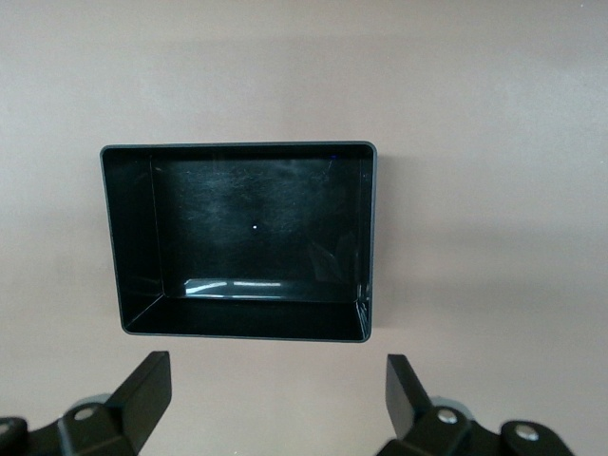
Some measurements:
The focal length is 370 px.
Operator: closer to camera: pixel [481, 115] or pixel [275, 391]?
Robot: Pixel [481, 115]
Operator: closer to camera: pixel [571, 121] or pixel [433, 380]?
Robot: Pixel [571, 121]
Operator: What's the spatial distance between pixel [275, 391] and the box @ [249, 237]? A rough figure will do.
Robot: 26 cm
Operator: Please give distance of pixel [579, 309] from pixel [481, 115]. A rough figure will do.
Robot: 31 cm
